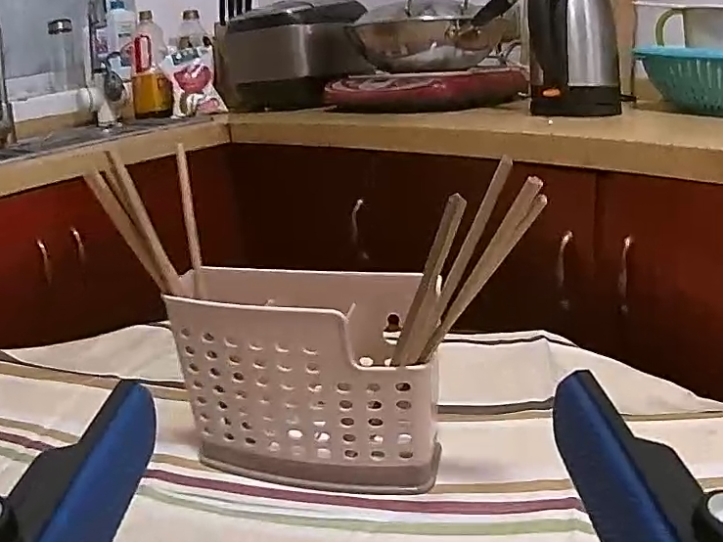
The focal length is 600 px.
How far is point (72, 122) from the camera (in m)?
1.407
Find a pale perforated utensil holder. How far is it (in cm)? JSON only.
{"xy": [292, 401], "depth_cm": 39.3}
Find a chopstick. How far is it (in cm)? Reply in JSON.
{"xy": [189, 211], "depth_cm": 44.9}
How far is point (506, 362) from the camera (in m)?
0.578
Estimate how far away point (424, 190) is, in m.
0.858
